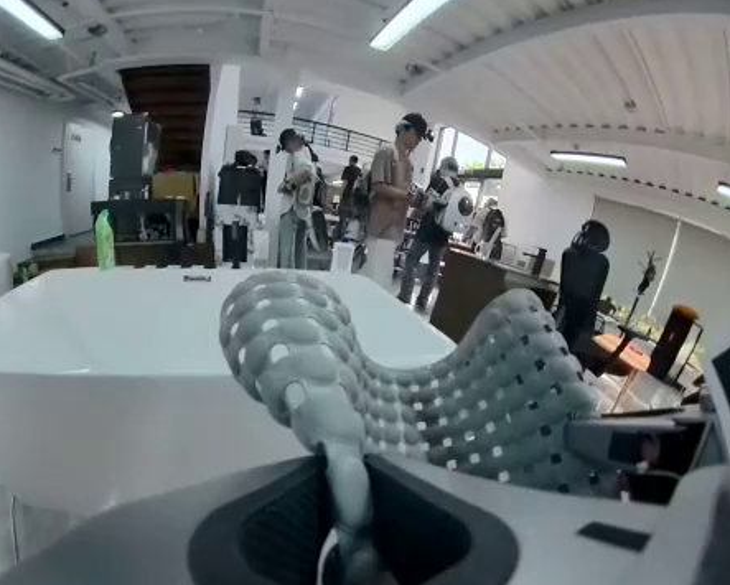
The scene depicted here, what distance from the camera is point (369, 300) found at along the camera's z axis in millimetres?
844

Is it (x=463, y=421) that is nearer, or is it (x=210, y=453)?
(x=463, y=421)

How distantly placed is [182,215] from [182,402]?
116.57 inches

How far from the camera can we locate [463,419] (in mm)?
191

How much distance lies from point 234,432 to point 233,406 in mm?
71

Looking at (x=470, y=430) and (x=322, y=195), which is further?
(x=322, y=195)

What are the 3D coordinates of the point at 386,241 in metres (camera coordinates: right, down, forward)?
(0.148, -0.354, 1.722)

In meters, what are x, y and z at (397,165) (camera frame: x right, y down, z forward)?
(0.225, -0.860, 1.628)

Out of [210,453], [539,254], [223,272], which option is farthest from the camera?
[539,254]

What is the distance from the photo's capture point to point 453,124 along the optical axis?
3.711m

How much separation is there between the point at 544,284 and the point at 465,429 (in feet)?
5.587

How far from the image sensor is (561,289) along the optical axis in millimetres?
1386

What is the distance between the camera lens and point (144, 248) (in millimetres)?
2214

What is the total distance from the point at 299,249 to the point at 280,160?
1.253 meters

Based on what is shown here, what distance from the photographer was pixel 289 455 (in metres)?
0.462

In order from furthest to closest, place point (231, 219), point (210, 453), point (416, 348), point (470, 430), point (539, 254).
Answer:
point (231, 219) > point (539, 254) > point (416, 348) > point (210, 453) > point (470, 430)

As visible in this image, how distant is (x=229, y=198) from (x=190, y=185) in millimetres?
498

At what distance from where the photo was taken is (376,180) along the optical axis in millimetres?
1623

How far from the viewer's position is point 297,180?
2.126 m

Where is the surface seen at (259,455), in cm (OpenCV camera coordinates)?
(-22.7, 34.6, 43.2)

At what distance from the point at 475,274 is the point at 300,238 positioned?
170.7cm

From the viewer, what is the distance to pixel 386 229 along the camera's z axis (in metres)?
1.706

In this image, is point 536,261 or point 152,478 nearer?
point 152,478
